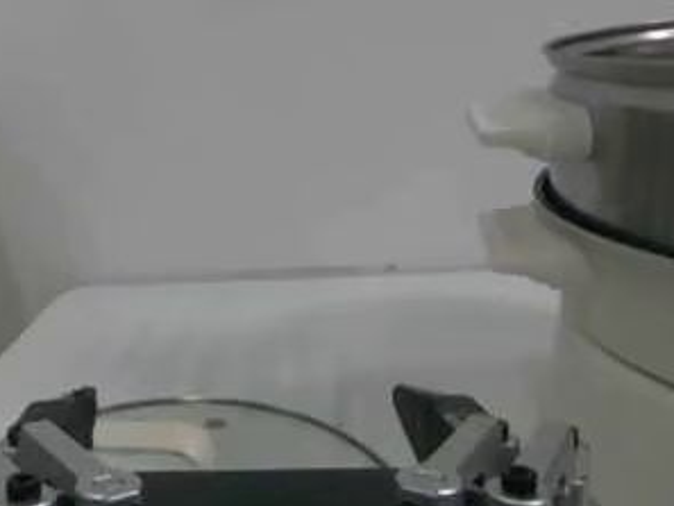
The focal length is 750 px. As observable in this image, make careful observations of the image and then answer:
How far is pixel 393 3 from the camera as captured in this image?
646mm

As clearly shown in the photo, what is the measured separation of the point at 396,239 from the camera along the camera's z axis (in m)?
0.712

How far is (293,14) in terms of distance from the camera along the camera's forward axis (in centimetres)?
64.9

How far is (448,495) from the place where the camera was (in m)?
0.163

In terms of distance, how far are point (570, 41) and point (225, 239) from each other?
1.262 feet

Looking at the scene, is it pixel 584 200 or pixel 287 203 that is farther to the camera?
pixel 287 203

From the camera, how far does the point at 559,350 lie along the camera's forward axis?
15.53 inches

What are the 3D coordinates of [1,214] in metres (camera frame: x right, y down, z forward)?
(-0.336, -0.038, 0.703)

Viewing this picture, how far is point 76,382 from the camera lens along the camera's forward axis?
0.526 m

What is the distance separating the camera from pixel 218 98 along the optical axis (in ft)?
2.205

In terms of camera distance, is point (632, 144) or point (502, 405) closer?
point (632, 144)

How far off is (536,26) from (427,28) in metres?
0.088

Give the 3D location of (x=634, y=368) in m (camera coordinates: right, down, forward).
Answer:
(0.121, 0.048, 0.336)

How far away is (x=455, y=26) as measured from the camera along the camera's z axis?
2.139 feet

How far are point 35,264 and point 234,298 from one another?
0.719ft

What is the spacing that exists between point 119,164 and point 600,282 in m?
0.485

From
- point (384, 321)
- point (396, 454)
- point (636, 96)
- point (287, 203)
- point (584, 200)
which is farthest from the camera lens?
point (287, 203)

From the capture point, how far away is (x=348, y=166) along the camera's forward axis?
0.692m

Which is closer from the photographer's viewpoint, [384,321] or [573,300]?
[573,300]

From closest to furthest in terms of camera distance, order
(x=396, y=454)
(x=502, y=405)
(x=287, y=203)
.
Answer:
(x=396, y=454) < (x=502, y=405) < (x=287, y=203)

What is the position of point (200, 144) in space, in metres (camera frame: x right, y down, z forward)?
(-0.128, -0.102, 0.685)

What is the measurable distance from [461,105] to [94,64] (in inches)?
13.16

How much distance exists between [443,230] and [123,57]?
33.4 cm
